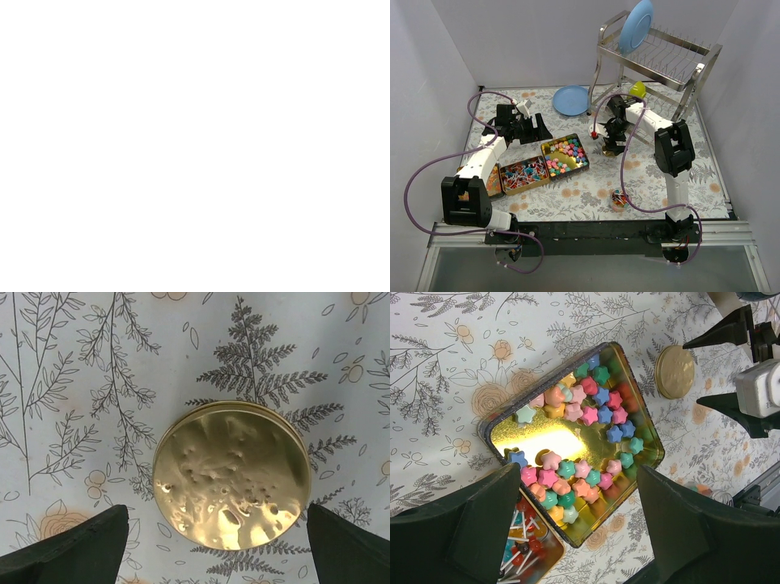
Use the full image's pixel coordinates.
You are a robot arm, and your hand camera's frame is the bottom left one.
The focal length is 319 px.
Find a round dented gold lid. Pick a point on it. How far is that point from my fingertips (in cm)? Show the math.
Where the fingertips would meet: at (217, 511), depth ≈ 14.9 cm
Round dented gold lid: at (231, 476), depth ≈ 16.0 cm
Ahead = object depth - fingertip depth = 16.0 - 14.9 = 1.1 cm
Right of the fingertips ≈ 0.7 cm
Down from the fingertips ≈ -1.6 cm
Distance = sqrt(ahead^2 + right^2 + down^2) = sqrt(1.1^2 + 0.7^2 + (-1.6)^2) = 2.1 cm
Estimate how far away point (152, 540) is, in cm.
19.5
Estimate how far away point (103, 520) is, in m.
0.120
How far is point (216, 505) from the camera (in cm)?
16.6
